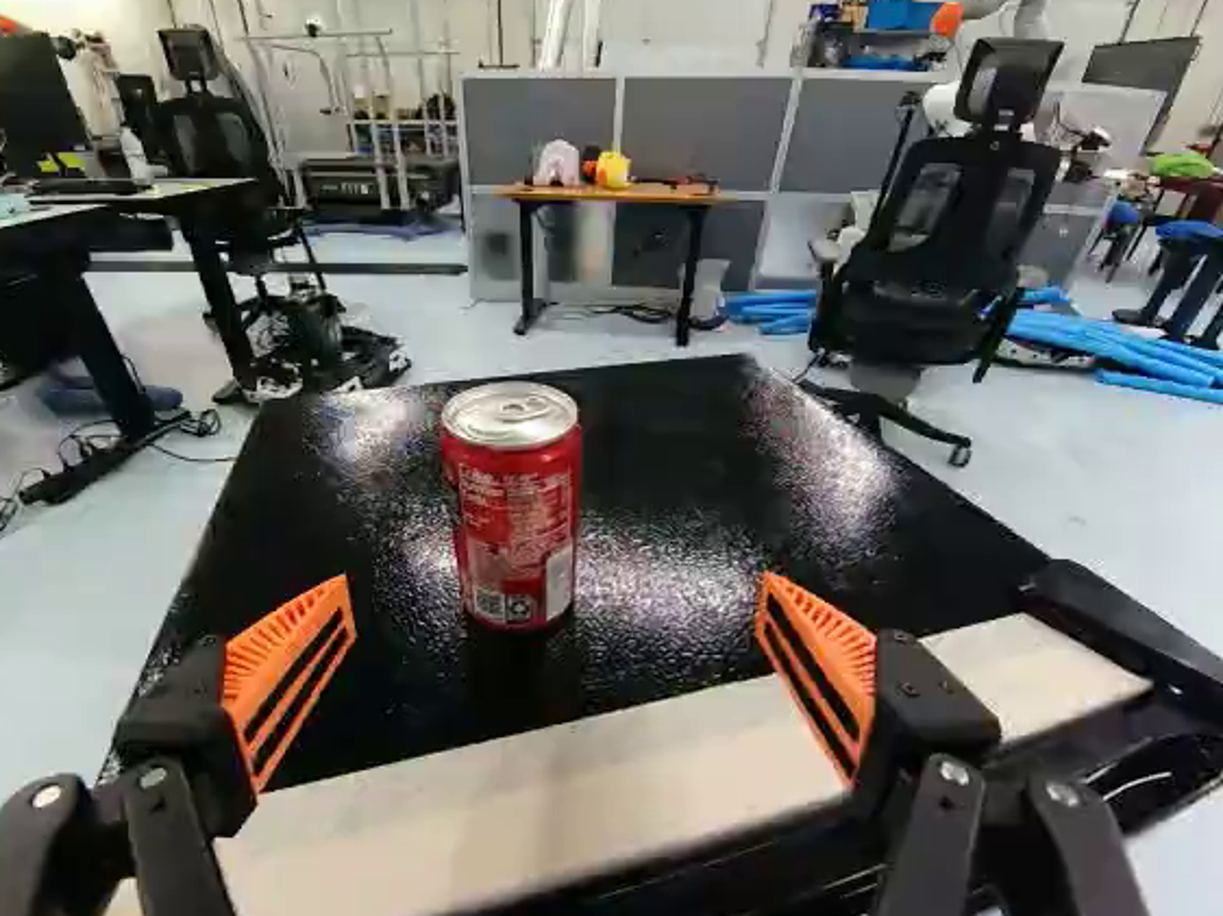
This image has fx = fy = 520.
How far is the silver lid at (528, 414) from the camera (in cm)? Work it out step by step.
Physical size ≈ 5.6 cm
Opposite edges: (442, 414), (577, 414)
Apparent size = 577 - 442 = 135 px
Depth = focal length · physical size / apparent size = 520 · 5.6 / 135 = 21.6 cm
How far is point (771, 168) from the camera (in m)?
2.750
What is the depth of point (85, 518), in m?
1.541
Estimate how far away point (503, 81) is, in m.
2.612
